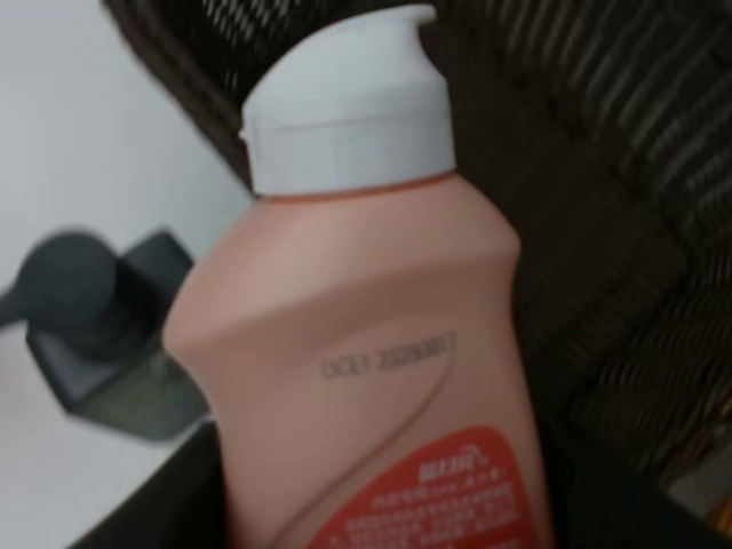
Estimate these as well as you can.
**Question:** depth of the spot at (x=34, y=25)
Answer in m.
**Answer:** 0.403

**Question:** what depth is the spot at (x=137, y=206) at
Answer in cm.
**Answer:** 37.3

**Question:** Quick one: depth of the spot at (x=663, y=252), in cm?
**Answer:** 34.7

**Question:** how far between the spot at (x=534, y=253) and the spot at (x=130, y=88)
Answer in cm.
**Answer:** 24.1

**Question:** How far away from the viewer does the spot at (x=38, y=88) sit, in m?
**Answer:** 0.393

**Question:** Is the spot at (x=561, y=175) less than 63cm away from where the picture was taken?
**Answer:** Yes.

